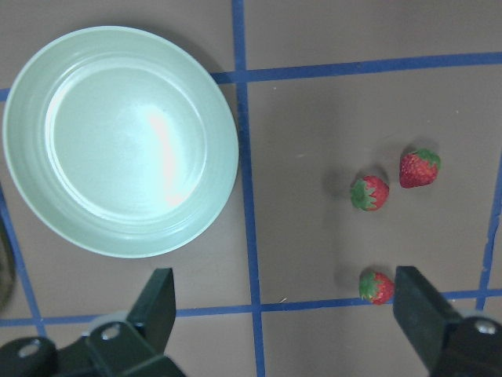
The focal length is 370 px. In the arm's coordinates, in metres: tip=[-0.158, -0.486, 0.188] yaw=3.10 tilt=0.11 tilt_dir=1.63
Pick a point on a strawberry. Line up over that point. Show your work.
Strawberry: at (420, 165)
Where the gripper would land: (271, 165)
Error right in the picture ≈ 0.125 m
Error up in the picture ≈ 0.005 m
Picture right, in the arm's axes = (cos(yaw), sin(yaw)) = (cos(3.10), sin(3.10)) = (-0.999, 0.042)
Picture up, in the arm's axes = (-sin(yaw), cos(yaw)) = (-0.042, -0.999)
Move = error right * picture right + error up * picture up = 0.125 * (-0.999, 0.042) + 0.005 * (-0.042, -0.999) = (-0.125, 0.000) m
New position = tip + move = (-0.158, -0.486) + (-0.125, 0.000) = (-0.283, -0.486) m
Length of the move = sqrt((-0.125)^2 + 0.000^2) = 0.125 m
Lined up before moving (within 0.02 m)? 0.125 >= 0.02, so no
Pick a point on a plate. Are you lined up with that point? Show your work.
Plate: at (121, 147)
Where the gripper would land: (271, 165)
Error right in the picture ≈ -0.133 m
Error up in the picture ≈ 0.020 m
Picture right, in the arm's axes = (cos(yaw), sin(yaw)) = (cos(3.10), sin(3.10)) = (-0.999, 0.042)
Picture up, in the arm's axes = (-sin(yaw), cos(yaw)) = (-0.042, -0.999)
Move = error right * picture right + error up * picture up = -0.133 * (-0.999, 0.042) + 0.020 * (-0.042, -0.999) = (0.132, -0.026) m
New position = tip + move = (-0.158, -0.486) + (0.132, -0.026) = (-0.026, -0.512) m
Length of the move = sqrt(0.132^2 + (-0.026)^2) = 0.135 m
Lined up (within 0.02 m)? 0.135 >= 0.02, so no
